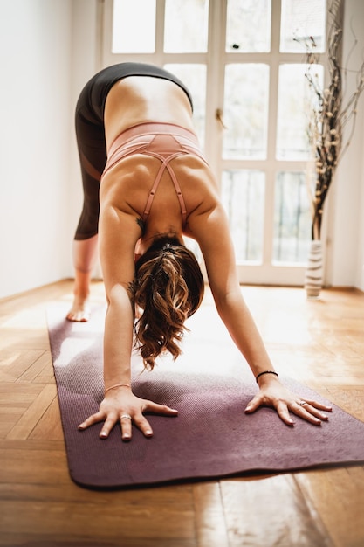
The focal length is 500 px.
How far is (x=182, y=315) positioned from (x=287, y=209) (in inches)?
132

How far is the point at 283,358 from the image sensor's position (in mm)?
1950

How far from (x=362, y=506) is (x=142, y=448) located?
1.50 ft

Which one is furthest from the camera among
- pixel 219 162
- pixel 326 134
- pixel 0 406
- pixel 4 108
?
pixel 219 162

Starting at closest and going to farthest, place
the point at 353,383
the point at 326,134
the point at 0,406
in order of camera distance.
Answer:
1. the point at 0,406
2. the point at 353,383
3. the point at 326,134

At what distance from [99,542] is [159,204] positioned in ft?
3.14

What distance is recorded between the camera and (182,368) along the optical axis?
179 cm

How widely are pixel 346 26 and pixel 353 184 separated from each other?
4.26ft

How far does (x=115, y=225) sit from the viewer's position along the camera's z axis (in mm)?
1433

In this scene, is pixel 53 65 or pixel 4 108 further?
pixel 53 65

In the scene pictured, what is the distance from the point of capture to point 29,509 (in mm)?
851

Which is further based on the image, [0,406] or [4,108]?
[4,108]

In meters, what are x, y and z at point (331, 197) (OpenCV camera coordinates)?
(1.29, -0.66, 4.34)

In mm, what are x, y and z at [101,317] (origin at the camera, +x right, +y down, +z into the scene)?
(-424, 232, 2646)

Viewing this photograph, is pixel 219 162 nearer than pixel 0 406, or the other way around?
pixel 0 406

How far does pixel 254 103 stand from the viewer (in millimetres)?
4367

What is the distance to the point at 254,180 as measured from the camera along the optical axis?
14.5 feet

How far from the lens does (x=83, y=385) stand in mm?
1533

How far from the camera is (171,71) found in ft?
14.4

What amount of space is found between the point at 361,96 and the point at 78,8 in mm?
2520

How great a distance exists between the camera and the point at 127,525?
0.82 metres

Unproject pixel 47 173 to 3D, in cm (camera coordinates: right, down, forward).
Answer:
(-104, -78, 389)

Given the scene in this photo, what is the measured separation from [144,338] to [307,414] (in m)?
0.47
